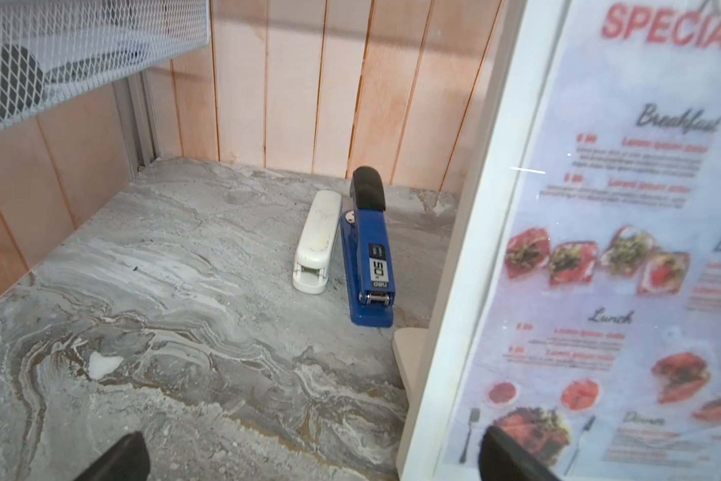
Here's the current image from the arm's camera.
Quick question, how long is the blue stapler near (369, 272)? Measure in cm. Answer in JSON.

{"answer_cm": 14.4}

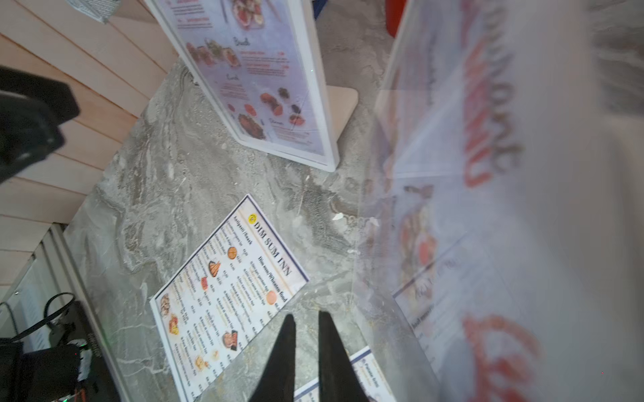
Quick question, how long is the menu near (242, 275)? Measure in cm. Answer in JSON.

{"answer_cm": 21.1}

